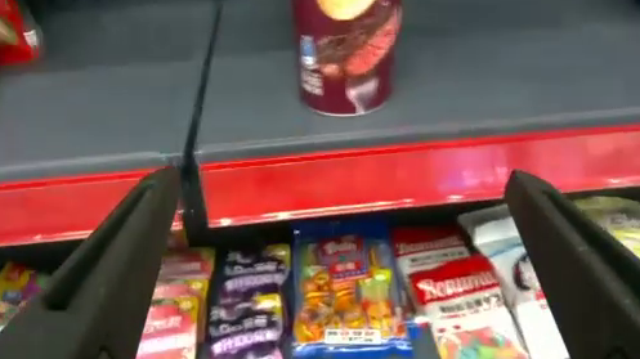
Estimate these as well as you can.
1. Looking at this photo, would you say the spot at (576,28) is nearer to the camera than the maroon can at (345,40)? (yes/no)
No.
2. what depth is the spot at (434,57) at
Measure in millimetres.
Looks like 350 millimetres.
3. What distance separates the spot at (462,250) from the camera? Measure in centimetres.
It's 67.8 centimetres away.
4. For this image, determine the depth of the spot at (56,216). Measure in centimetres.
Approximately 26.3 centimetres.
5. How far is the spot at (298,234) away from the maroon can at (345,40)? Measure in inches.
I get 19.2 inches.
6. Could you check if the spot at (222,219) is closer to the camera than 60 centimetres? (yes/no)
Yes.
